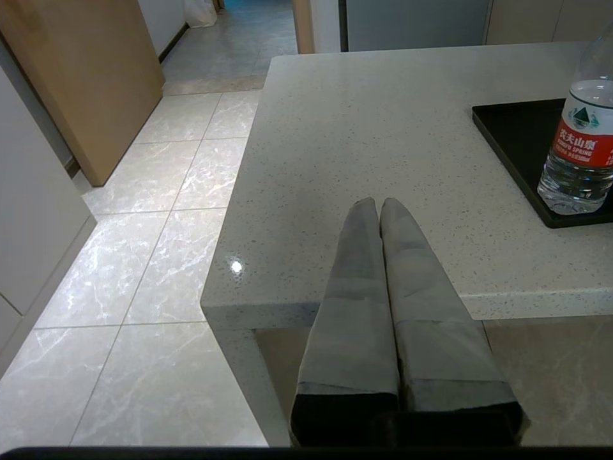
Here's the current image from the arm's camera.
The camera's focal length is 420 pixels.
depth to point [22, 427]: 125 centimetres
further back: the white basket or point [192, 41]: white basket not found
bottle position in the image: [597, 128]
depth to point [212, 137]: 245 centimetres
